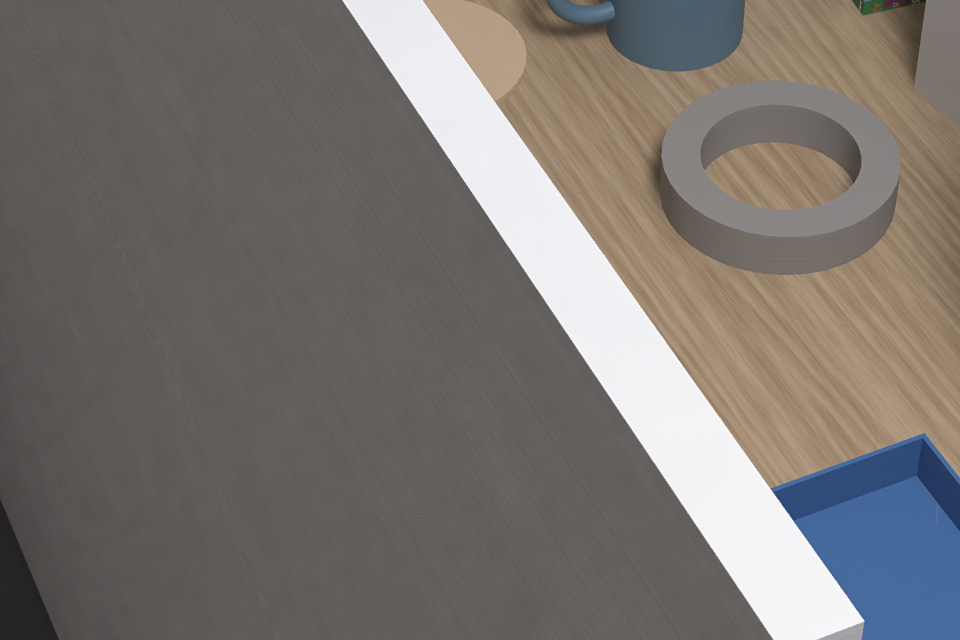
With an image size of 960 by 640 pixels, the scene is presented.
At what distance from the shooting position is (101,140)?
1.128 metres

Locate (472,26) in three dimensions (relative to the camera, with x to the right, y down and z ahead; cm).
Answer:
(-0.4, -15.1, 129.3)

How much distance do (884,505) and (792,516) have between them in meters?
0.041

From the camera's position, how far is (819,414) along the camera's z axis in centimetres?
110.1

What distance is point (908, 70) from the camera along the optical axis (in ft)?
4.164

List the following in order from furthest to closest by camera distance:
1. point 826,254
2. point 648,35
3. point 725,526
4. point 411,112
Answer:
point 648,35 → point 826,254 → point 411,112 → point 725,526

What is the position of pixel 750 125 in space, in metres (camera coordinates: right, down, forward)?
(0.132, -0.095, 1.221)

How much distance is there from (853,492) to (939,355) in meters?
0.100

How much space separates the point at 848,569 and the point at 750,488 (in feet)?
1.585

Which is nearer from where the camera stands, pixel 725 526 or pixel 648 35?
pixel 725 526

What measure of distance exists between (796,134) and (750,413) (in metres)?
0.183

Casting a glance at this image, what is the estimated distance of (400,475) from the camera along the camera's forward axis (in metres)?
0.798

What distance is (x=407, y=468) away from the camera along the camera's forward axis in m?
0.786

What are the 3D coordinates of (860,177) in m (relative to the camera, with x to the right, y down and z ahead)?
(0.178, -0.067, 1.176)

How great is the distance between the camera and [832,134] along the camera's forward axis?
3.974 feet

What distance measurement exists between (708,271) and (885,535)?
176 mm

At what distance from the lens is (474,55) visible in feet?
4.186

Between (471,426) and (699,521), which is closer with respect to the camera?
(699,521)

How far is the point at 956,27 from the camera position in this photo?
1206 mm

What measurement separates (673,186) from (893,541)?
0.217 metres

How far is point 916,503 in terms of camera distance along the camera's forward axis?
1060mm

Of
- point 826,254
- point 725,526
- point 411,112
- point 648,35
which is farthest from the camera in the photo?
point 648,35
